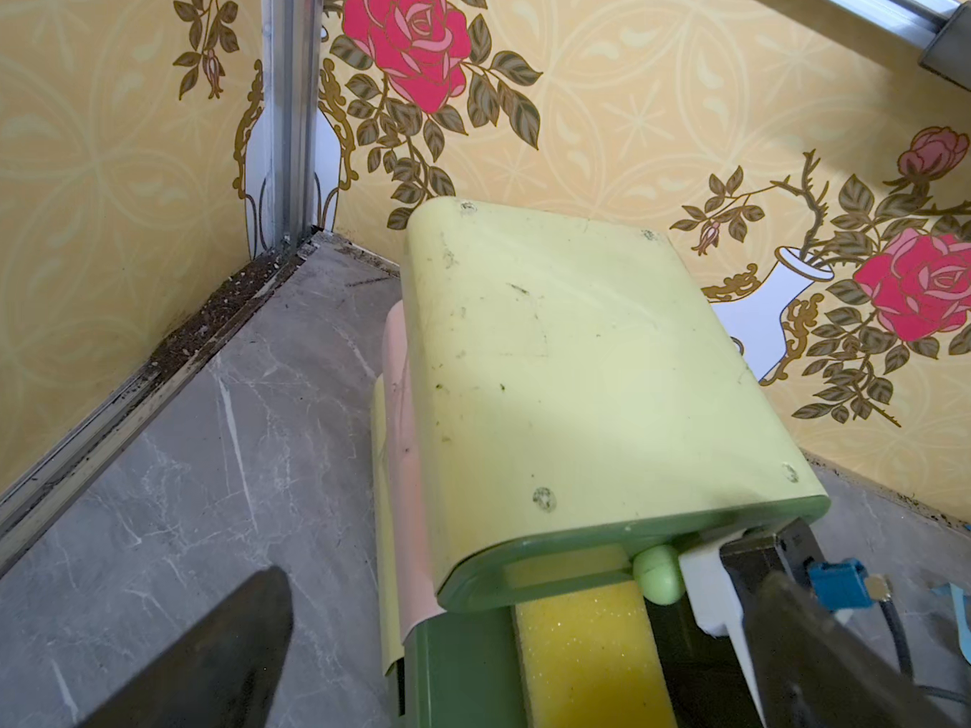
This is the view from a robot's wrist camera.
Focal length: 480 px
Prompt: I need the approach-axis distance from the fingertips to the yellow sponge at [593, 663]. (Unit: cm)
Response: 7.5 cm in the pointing direction.

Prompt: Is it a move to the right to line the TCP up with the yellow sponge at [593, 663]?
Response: yes

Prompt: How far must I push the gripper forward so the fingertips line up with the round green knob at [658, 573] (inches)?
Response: 3.3 in from the fingertips.

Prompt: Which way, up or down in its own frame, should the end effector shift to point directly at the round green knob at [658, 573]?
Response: Go down.

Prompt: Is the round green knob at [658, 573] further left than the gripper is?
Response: no

